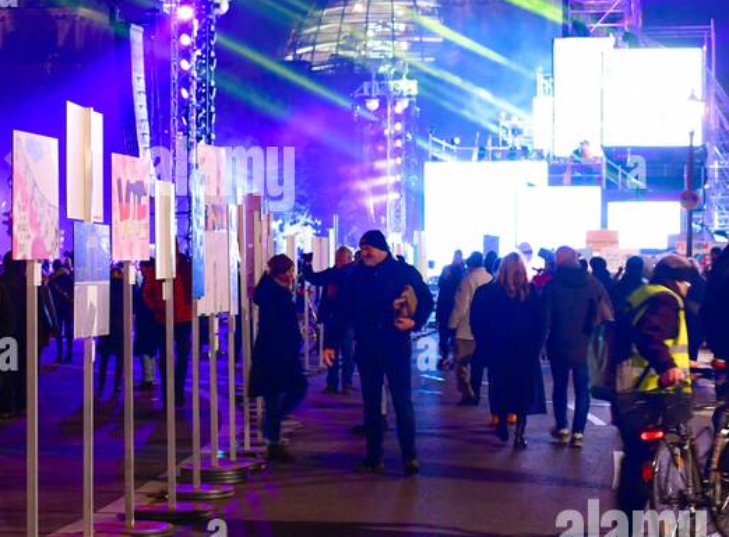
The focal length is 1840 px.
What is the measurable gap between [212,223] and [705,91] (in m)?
61.4

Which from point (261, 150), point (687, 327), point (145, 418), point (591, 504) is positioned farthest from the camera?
point (261, 150)

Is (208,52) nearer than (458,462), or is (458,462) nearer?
(458,462)

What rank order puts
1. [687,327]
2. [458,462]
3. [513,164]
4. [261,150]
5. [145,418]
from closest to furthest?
1. [687,327]
2. [458,462]
3. [145,418]
4. [513,164]
5. [261,150]

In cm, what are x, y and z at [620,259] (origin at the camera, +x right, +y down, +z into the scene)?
(723, -26, 5289)

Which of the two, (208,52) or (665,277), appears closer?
(665,277)

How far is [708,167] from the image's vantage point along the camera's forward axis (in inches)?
3018

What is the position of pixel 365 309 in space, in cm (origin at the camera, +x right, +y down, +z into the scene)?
(0, 37, 1670)

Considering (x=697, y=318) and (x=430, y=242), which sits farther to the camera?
(x=430, y=242)

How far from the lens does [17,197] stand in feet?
35.3

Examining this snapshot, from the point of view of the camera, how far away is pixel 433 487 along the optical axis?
15641 millimetres

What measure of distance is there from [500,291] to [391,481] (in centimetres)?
471

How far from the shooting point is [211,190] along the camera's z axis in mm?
16777

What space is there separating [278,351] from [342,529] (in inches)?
199

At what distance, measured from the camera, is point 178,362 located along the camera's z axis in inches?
1036

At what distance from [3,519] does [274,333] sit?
4.70 meters

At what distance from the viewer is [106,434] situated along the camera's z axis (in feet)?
68.6

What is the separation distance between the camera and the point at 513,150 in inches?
3139

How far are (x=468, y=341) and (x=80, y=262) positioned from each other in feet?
37.1

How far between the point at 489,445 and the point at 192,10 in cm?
4329

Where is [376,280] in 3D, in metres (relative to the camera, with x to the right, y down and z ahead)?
(0.10, 0.11, 16.69)

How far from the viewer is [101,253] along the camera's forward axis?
4795 cm

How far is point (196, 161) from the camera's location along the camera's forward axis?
54.8 ft
